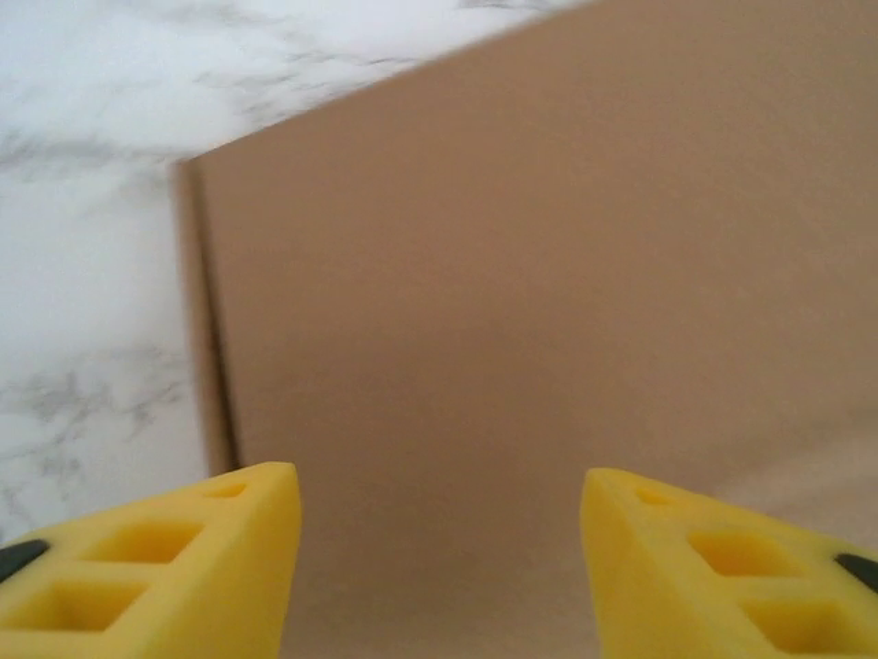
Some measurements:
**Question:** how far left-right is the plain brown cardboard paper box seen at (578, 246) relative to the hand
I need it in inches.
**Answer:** 1.6 to the right

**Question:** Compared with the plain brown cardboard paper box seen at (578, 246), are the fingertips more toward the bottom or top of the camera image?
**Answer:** bottom

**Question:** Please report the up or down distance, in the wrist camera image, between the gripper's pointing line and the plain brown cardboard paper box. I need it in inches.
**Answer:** 0.6 up

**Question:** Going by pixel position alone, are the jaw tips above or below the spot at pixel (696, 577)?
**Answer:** above

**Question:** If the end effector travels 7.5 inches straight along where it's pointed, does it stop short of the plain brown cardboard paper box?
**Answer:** no

